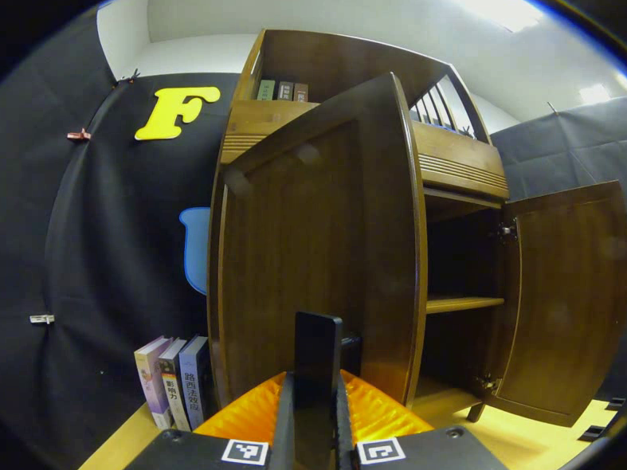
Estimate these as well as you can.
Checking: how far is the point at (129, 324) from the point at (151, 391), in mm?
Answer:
369
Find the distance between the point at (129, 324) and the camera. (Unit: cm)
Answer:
63.0
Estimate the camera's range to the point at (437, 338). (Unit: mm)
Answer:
633
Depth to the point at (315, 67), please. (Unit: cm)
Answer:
66.9
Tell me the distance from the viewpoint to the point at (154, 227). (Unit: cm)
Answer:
70.6
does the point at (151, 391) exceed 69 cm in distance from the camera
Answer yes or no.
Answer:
No
